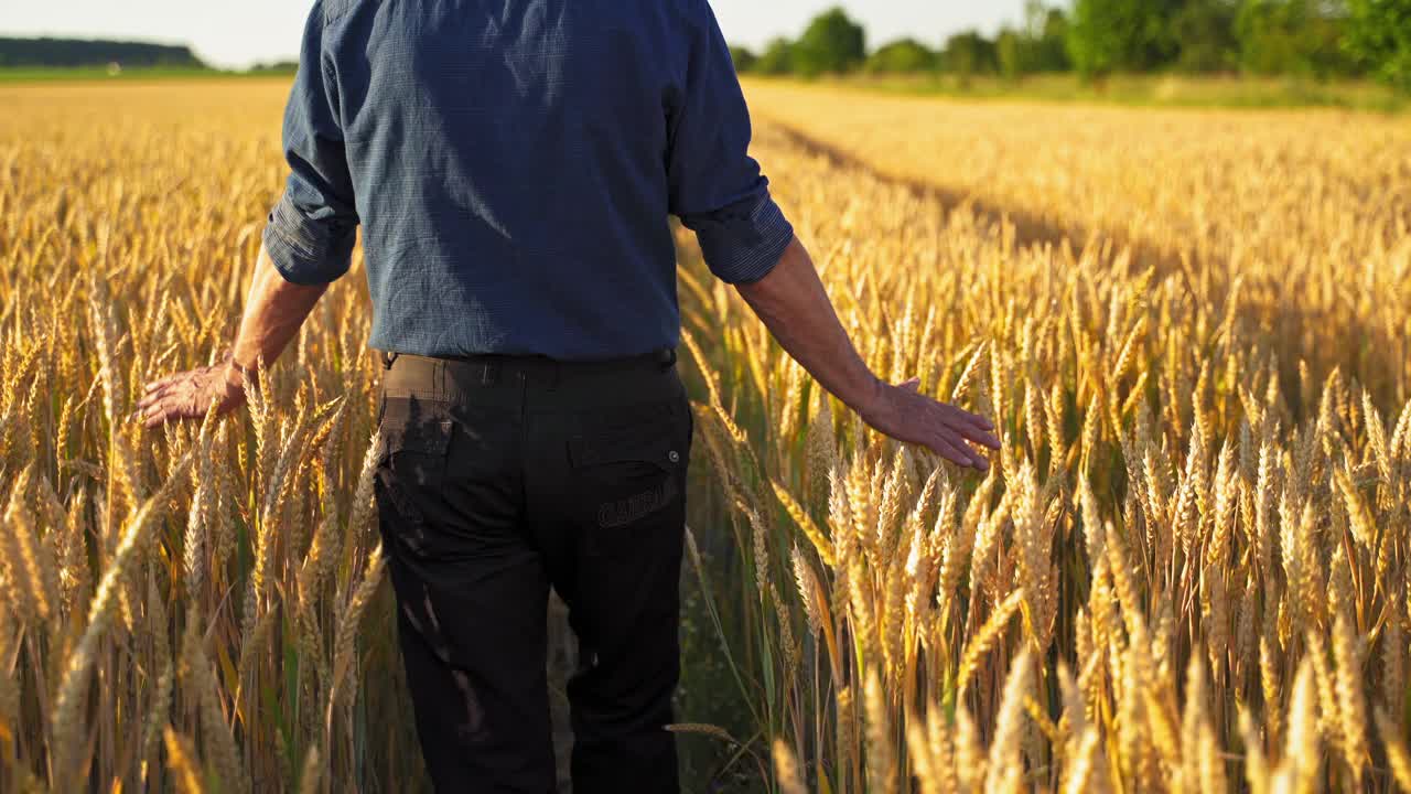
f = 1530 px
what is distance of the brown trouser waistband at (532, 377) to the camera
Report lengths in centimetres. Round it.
188 cm
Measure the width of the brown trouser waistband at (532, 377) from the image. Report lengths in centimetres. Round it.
4 cm
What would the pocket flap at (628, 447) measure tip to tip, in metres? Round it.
0.14 m
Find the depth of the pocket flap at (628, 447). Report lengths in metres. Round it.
1.93 m
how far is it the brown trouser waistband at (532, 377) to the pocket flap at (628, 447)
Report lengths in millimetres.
152 mm
